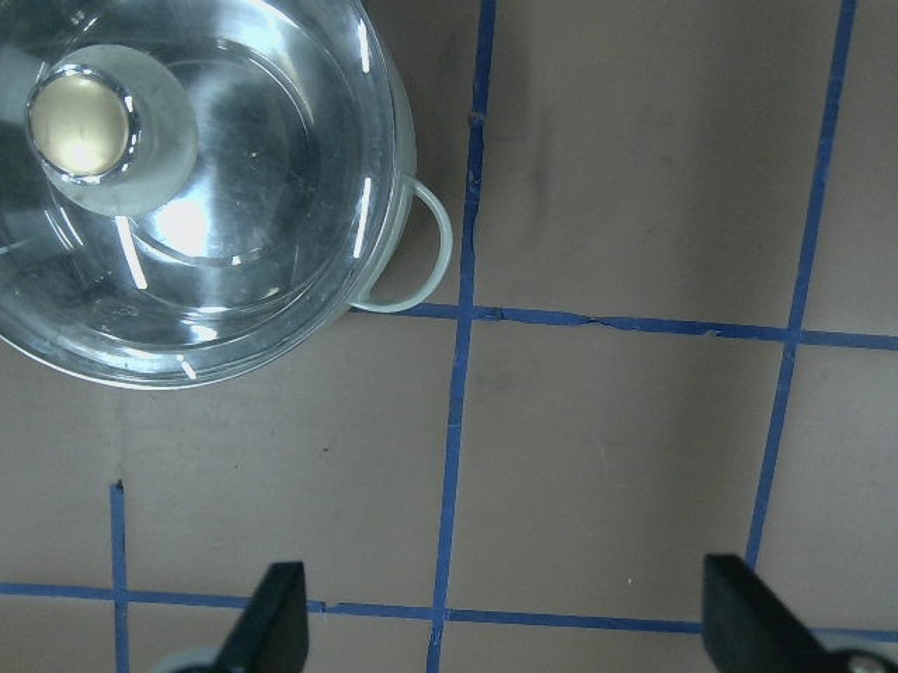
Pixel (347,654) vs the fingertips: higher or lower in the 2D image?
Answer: lower
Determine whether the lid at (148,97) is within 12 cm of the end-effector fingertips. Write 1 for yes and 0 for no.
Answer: 0
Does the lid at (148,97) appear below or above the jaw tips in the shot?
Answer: above
